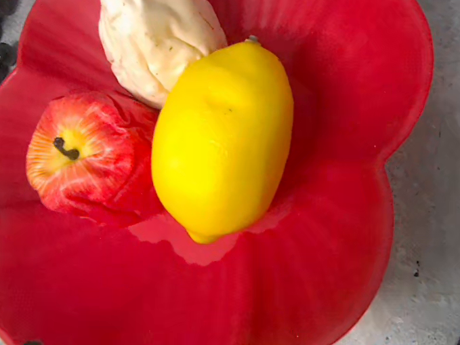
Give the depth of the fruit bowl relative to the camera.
roughly 0.212 metres

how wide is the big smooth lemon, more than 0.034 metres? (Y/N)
Y

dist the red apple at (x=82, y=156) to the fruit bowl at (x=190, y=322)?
roughly 0.089 metres

